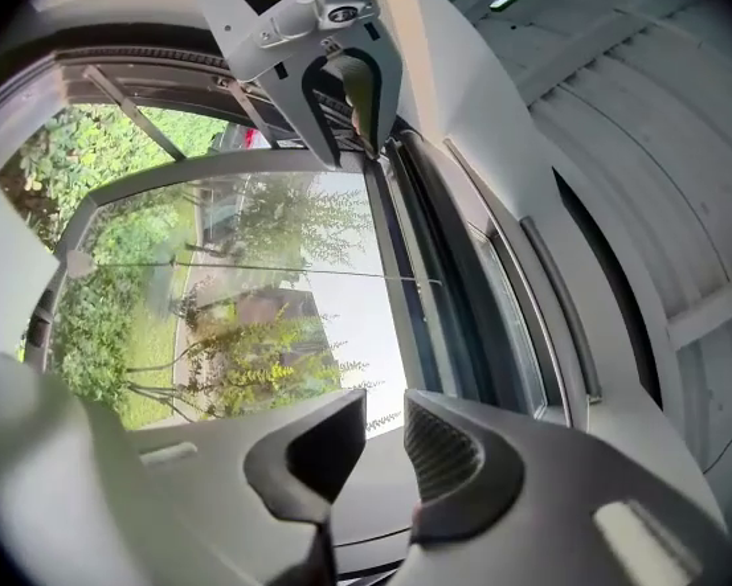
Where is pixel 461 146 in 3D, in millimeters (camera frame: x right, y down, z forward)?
(227, -364, 395)

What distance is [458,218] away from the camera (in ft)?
0.823

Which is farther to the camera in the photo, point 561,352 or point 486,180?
point 486,180

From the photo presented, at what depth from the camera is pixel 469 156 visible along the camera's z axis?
42.1 centimetres

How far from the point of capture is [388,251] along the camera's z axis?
0.303 metres

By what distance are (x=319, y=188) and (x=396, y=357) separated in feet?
1.111

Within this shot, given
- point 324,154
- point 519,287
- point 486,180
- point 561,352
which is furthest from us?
point 519,287

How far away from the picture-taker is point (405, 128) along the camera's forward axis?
0.351 metres

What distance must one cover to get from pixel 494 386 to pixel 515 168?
62.8cm

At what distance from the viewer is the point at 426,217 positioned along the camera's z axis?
0.866 feet

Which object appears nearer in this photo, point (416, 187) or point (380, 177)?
point (416, 187)

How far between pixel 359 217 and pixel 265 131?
26.2 cm

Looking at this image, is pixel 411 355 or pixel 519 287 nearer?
pixel 411 355

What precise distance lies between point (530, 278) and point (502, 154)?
0.405 meters

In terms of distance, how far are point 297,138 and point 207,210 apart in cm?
22.3

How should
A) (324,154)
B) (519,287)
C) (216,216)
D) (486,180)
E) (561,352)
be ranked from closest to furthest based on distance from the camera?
(324,154) < (561,352) < (216,216) < (486,180) < (519,287)

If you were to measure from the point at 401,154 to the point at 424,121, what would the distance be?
0.116 m

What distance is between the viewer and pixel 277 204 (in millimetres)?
336

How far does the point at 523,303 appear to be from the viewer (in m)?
0.653

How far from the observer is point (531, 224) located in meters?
0.641

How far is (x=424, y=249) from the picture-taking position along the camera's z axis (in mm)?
250

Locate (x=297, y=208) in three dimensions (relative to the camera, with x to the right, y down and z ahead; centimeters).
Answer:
(-12.5, -15.1, 33.9)

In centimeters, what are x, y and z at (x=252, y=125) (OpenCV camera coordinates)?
(-22.8, -32.4, 29.8)
